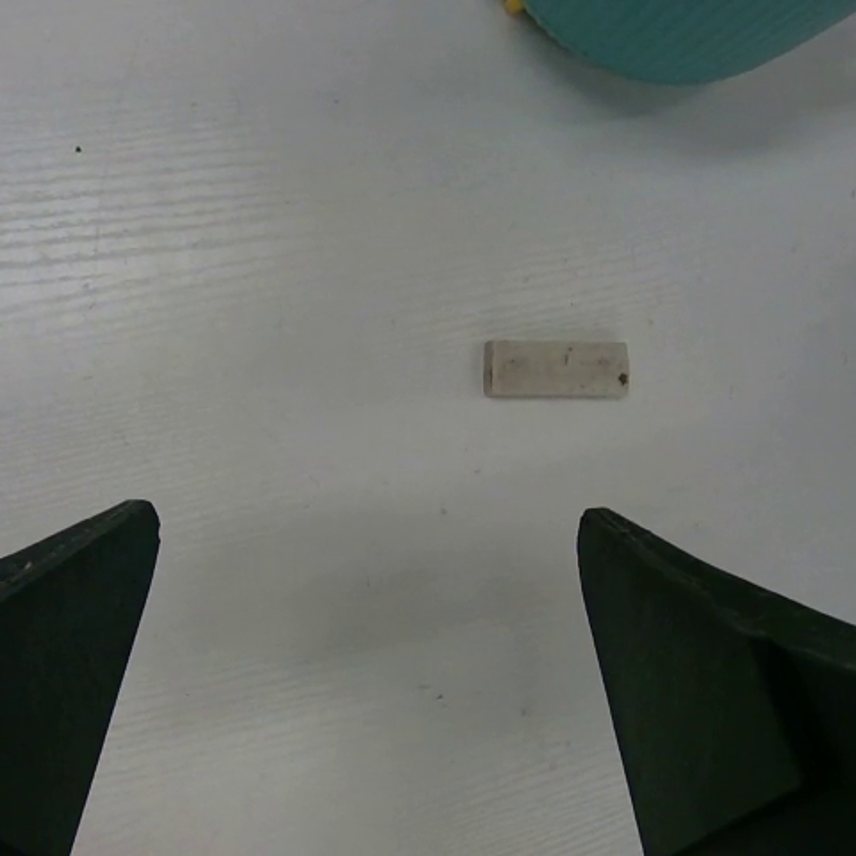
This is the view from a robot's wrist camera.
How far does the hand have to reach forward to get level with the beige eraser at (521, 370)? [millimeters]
101 millimeters

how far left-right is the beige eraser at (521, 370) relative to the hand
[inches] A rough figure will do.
right 2 inches

